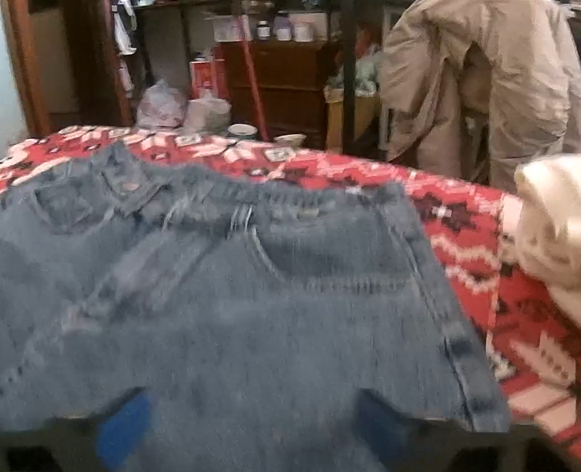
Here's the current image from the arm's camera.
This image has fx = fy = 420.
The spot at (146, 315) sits 22.7 centimetres from the camera.
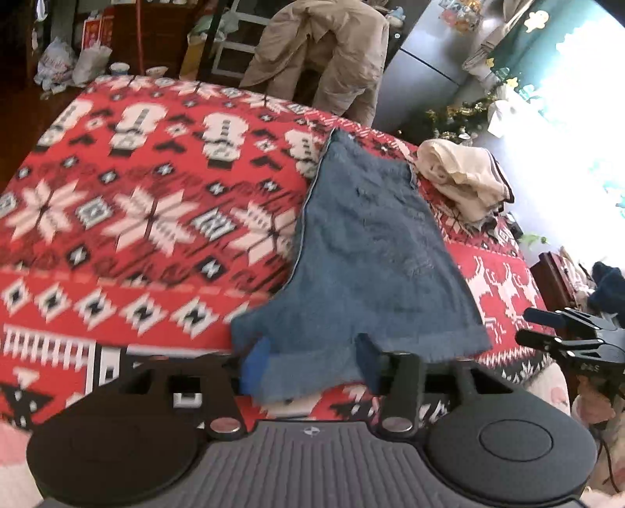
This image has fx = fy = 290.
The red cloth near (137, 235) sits 23.7 centimetres from the camera.
